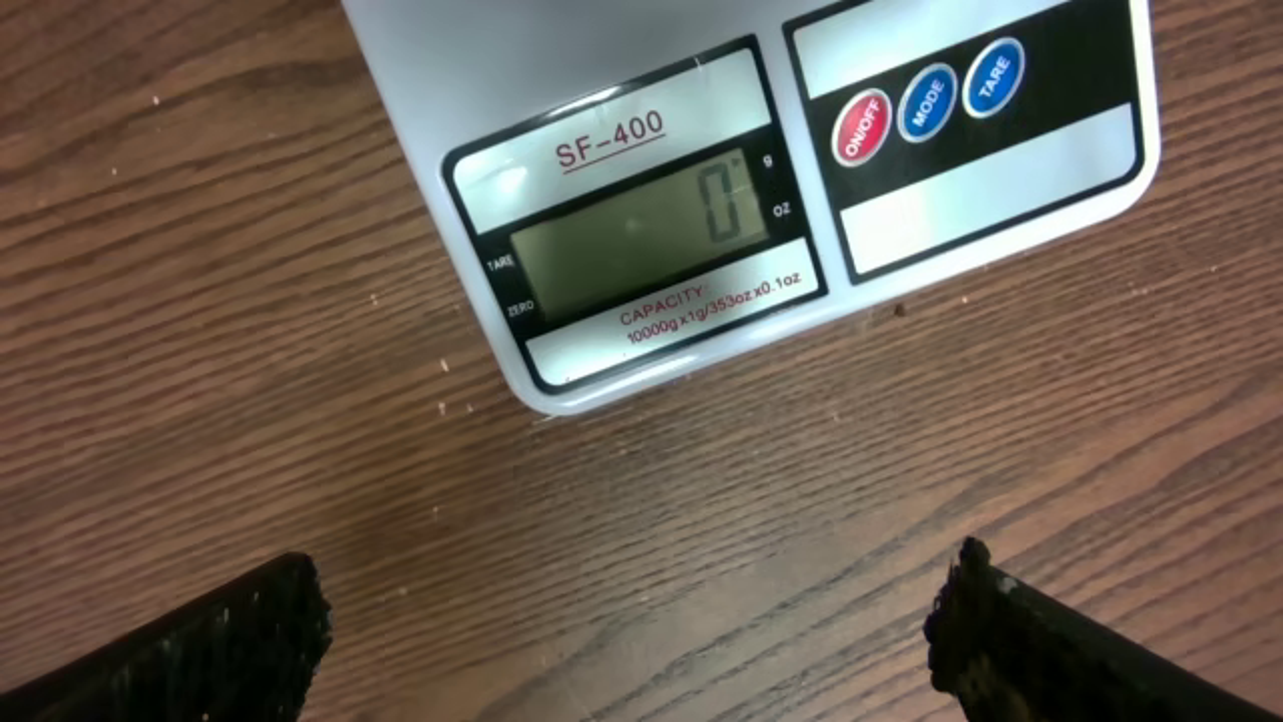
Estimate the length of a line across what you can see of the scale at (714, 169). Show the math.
True size: about 15.2 cm
Edges: (430, 207), (1125, 207)
Size in pixels = 1125 - 430 = 695 px
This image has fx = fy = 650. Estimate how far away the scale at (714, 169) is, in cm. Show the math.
Distance from the camera = focal length * true size / size in pixels = 650 * 15.2 / 695 = 14.2 cm
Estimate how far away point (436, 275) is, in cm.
15.6
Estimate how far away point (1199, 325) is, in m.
0.164
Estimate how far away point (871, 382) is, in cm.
16.4
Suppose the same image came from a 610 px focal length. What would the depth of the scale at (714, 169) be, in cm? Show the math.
Distance from the camera = focal length * true size / size in pixels = 610 * 15.2 / 695 = 13.3 cm
